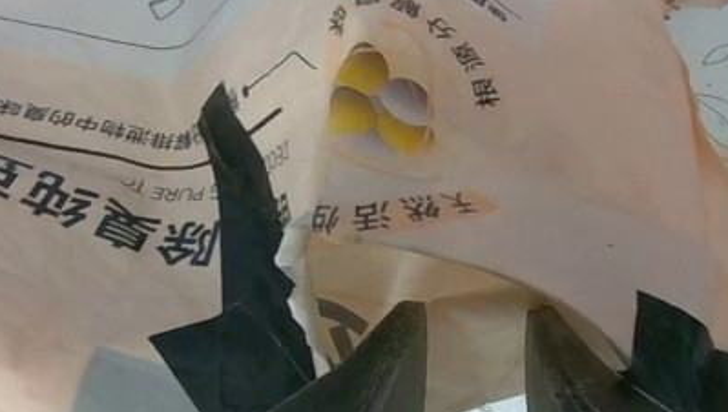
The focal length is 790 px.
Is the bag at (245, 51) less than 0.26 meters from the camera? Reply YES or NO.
YES
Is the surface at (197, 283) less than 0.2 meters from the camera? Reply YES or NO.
YES
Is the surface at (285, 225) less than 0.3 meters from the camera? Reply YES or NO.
YES
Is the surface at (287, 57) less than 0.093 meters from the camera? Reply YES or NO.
NO
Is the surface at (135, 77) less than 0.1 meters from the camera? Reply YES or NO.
NO
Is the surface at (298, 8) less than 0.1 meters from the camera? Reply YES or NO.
NO
